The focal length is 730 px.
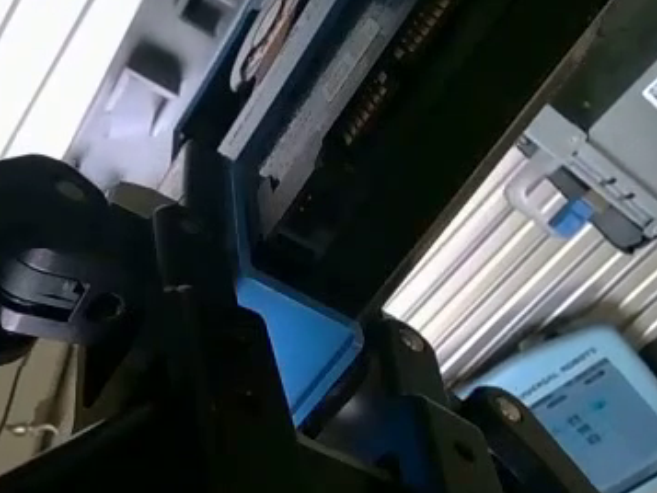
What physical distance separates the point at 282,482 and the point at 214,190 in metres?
0.078

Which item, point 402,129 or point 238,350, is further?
point 402,129

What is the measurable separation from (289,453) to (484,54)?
7.4 cm

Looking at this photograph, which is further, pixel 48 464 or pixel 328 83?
pixel 328 83

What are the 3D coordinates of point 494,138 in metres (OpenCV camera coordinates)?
(0.027, -0.018, 0.124)

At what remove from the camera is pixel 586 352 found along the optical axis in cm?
60.6

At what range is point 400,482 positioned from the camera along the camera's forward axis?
0.094m

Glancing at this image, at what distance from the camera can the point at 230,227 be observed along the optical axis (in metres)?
0.130

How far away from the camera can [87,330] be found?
102 mm

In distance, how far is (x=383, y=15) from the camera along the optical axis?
0.421 feet

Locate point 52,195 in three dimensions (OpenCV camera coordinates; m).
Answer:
(-0.040, -0.007, 0.101)

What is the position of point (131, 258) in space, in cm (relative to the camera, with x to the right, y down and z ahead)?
(-2.9, 0.2, 10.3)

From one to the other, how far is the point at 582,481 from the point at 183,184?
0.285ft

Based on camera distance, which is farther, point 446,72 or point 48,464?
point 446,72

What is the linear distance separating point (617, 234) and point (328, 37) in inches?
12.09

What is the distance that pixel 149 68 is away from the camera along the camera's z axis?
18.06 inches

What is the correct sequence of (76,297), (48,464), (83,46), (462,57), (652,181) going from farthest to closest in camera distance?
(83,46), (652,181), (462,57), (76,297), (48,464)

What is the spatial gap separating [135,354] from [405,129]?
0.059 metres

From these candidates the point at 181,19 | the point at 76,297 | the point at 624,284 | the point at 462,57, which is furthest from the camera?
the point at 624,284

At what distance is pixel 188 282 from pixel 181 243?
1.1 centimetres

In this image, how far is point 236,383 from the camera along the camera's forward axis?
0.083 meters

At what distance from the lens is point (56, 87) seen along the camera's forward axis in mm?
481

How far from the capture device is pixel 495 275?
60.5cm
